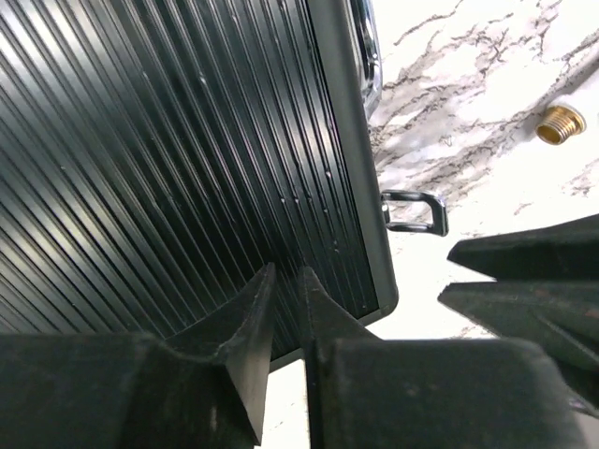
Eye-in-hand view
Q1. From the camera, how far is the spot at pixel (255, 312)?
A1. About 3.7 inches

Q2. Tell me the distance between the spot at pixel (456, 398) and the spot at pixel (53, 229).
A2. About 5.1 inches

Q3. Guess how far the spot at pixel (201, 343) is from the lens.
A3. About 2.8 inches

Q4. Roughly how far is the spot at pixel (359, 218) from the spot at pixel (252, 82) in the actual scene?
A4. About 2.7 inches

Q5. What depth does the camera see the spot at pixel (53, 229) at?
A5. About 4.7 inches

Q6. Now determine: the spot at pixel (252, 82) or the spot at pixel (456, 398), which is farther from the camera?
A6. The spot at pixel (252, 82)

